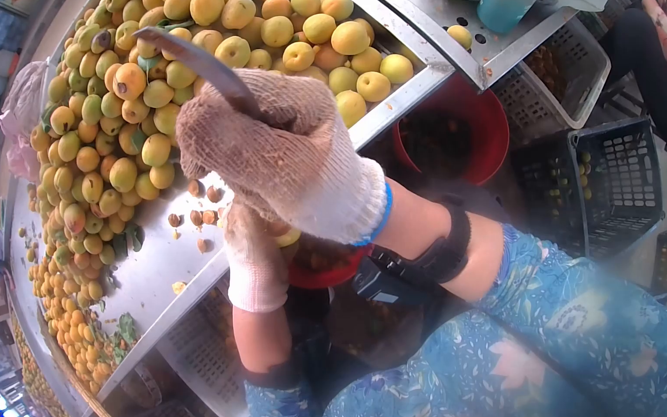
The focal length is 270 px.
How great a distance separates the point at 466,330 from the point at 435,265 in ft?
0.323

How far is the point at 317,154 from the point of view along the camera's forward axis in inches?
4.40

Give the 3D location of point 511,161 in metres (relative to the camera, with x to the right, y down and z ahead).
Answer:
(0.548, -0.144, 0.695)

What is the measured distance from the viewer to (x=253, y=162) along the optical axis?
0.099 meters

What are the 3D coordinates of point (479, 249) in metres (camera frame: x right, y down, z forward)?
(0.109, 0.032, 0.180)

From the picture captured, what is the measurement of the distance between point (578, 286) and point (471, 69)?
266 millimetres

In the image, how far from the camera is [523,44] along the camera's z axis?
25.1cm

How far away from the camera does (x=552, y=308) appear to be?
0.150 meters

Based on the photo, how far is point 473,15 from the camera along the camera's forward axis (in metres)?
0.305

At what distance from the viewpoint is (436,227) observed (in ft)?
0.570

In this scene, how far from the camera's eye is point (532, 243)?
19.1 cm

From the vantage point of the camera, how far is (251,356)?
0.228 m

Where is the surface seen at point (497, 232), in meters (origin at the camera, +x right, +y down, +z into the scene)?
(0.133, 0.020, 0.191)

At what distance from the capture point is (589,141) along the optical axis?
0.591m
